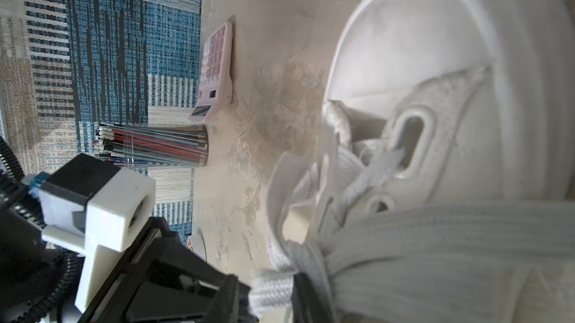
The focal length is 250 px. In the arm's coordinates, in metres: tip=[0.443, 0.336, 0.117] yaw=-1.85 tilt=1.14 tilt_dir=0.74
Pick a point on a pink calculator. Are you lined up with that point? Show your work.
Pink calculator: pixel (217, 66)
Going straight down, the gripper lands at: (285, 284)
Offset right in the image ~ -0.270 m
Offset up in the image ~ 0.175 m
Image right, in the arm's axes = (cos(yaw), sin(yaw)) = (cos(-1.85), sin(-1.85)) = (-0.276, -0.961)
Image up, in the arm's axes = (-sin(yaw), cos(yaw)) = (0.961, -0.276)
Move = offset right * image right + offset up * image up = -0.270 * (-0.276, -0.961) + 0.175 * (0.961, -0.276) = (0.243, 0.211) m
New position = tip + move = (0.443, 0.336) + (0.243, 0.211) = (0.686, 0.547) m
Distance to move = sqrt(0.243**2 + 0.211**2) = 0.322 m
Lined up (within 0.02 m)? 0.322 >= 0.02, so no
